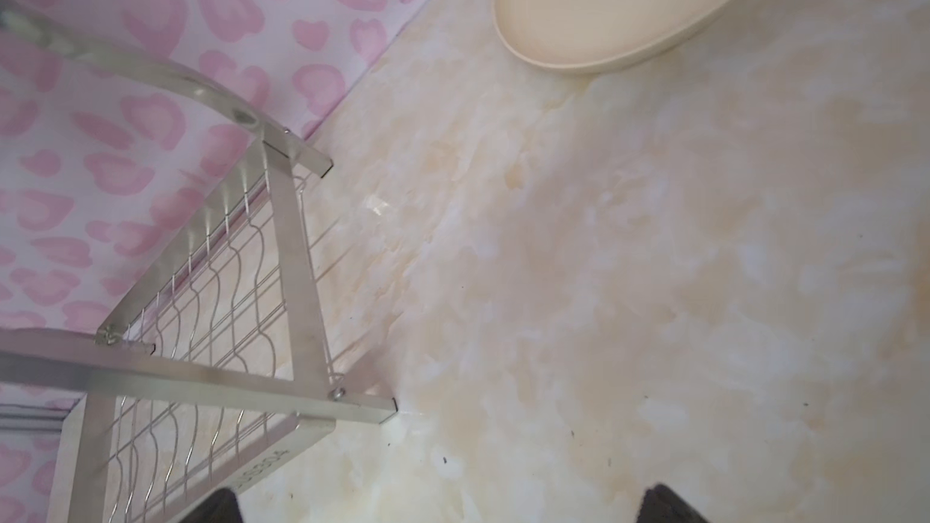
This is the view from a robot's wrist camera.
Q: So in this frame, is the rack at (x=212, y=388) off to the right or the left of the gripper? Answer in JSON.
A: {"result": "left"}
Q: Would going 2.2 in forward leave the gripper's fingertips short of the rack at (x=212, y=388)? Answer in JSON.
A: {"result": true}
